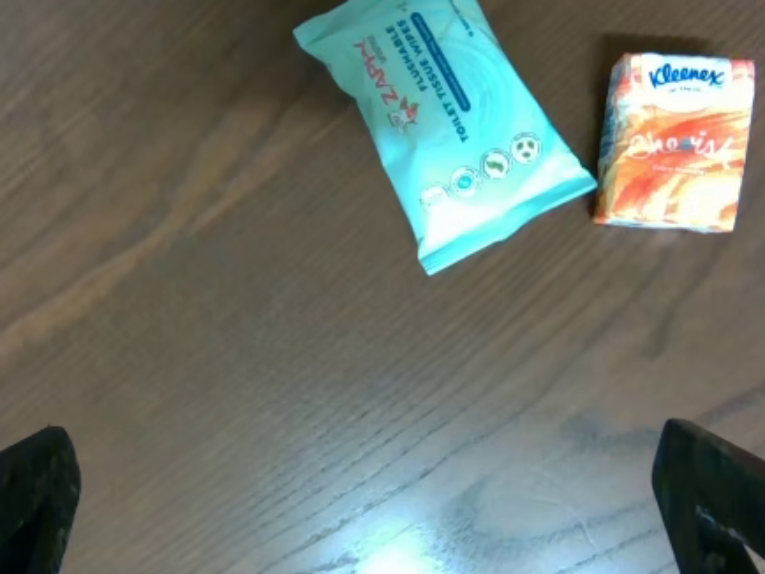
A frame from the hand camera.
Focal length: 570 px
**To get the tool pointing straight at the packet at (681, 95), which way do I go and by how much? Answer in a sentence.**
Lining the jaws up with the packet at (681, 95) requires a translation of 136 millimetres to the right and 37 millimetres up.

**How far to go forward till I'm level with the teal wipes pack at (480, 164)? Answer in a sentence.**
In the pointing direction, the distance still to close between the jaws and the teal wipes pack is 176 millimetres.

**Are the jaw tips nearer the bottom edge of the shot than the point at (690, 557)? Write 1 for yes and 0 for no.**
0.

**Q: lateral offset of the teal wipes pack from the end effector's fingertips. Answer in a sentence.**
To line the gripper up with the teal wipes pack, it needs to move 53 millimetres to the right.

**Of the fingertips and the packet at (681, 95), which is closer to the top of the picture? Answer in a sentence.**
The packet at (681, 95) is closer to the top edge than the fingertips.

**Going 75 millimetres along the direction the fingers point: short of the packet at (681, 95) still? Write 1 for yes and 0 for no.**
1

